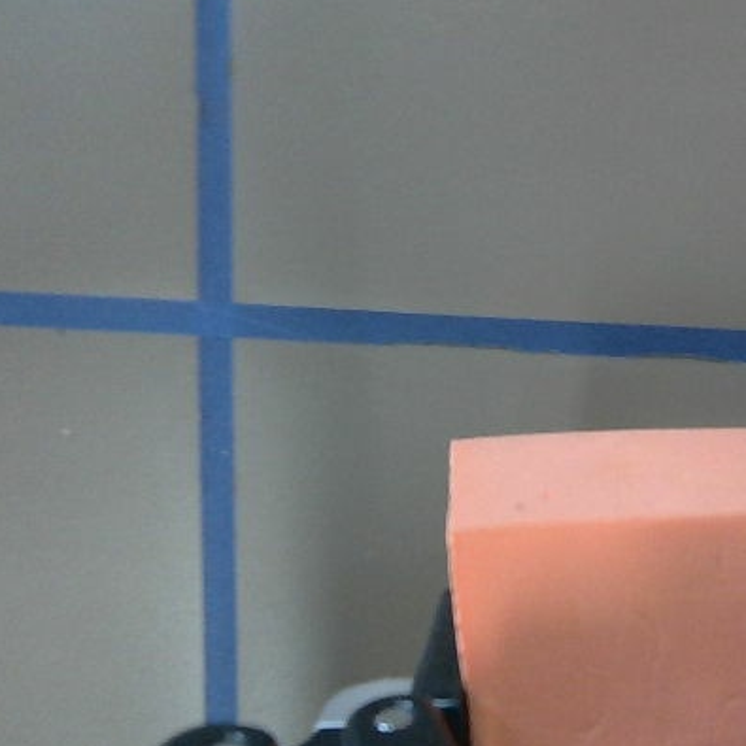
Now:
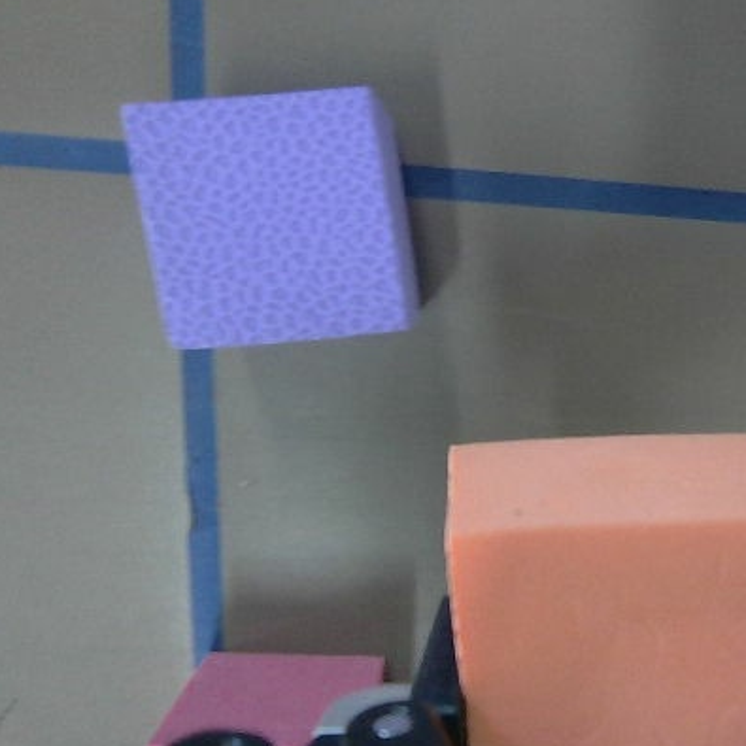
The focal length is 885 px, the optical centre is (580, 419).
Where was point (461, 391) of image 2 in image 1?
out of view
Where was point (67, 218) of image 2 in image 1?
out of view
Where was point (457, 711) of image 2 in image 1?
on the gripper
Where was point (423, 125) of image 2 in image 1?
out of view
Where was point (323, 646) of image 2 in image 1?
out of view
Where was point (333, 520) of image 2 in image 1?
out of view
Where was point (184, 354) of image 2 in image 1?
out of view
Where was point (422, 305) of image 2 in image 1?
out of view
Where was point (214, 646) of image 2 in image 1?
out of view
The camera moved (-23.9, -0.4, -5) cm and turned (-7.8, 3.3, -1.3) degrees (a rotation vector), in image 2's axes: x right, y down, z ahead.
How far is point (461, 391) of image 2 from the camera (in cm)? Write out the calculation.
Match in image 1: out of view, so can't triangulate
Depth: about 29.2 cm
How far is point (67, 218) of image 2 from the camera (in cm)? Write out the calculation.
Match in image 1: out of view, so can't triangulate
Depth: about 27.0 cm
